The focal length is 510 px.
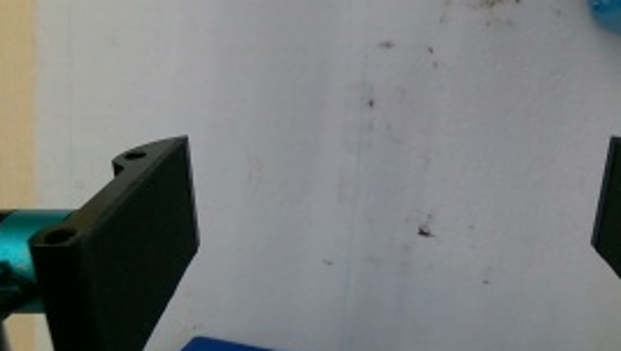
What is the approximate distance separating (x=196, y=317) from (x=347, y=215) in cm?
11.6

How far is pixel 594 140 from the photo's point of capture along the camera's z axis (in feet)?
0.797

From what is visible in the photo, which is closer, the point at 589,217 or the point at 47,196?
the point at 589,217

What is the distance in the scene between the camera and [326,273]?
0.291 metres

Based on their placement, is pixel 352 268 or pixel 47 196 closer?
pixel 352 268

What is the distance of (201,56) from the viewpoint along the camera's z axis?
28.9 centimetres

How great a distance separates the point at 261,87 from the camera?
283 mm

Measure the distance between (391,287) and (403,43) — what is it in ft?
0.440

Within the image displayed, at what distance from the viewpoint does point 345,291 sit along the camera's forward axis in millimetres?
291

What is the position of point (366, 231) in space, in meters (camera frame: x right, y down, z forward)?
(0.031, 0.031, 0.281)

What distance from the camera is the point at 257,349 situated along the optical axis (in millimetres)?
307

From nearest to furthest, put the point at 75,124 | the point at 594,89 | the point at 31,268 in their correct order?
the point at 31,268 < the point at 594,89 < the point at 75,124

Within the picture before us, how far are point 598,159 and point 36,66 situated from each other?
327mm

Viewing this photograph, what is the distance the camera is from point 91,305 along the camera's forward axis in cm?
7.4

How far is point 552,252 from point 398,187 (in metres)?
0.087

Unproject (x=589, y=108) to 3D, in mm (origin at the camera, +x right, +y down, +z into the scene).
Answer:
(140, -34, 241)

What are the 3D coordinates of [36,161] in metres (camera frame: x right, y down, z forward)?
(-0.171, -0.009, 0.329)

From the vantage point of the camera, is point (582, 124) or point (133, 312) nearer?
point (133, 312)

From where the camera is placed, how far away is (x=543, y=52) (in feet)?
0.794

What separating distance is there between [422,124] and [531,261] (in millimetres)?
93

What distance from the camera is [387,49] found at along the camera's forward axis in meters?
0.262

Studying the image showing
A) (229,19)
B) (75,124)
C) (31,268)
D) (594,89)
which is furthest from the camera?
(75,124)
